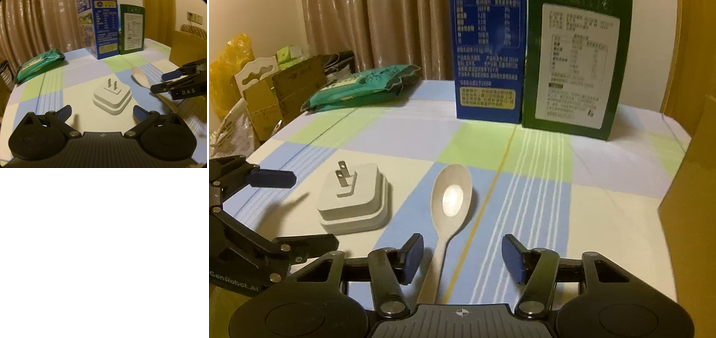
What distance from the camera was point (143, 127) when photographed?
66 mm

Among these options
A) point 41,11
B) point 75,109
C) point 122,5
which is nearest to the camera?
point 75,109

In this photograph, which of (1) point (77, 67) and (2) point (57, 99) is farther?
(1) point (77, 67)

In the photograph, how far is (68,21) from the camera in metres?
0.965

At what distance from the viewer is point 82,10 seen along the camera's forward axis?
0.305m

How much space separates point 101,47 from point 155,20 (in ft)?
1.852

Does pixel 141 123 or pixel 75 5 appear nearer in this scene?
pixel 141 123

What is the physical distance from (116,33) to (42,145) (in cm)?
35.7

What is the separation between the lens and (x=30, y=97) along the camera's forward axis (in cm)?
21.2

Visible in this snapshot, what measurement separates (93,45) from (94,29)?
0.072m

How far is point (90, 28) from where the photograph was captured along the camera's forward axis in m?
0.299

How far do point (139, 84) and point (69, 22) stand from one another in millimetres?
1182

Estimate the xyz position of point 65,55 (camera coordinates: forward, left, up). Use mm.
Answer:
(413, 173, 124)

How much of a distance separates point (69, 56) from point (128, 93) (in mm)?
326

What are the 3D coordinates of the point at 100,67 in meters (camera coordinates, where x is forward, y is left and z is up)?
(0.301, 0.008, 0.047)

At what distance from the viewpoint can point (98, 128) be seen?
149mm

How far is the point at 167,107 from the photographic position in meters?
0.164

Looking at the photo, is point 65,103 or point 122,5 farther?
point 122,5

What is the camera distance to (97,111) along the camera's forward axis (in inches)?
6.97

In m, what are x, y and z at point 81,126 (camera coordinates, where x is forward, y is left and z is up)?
(0.154, 0.037, -0.076)

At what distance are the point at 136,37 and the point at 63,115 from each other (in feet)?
1.232

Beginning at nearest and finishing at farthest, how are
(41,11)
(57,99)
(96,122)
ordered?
(96,122)
(57,99)
(41,11)

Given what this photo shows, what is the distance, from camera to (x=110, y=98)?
165 millimetres
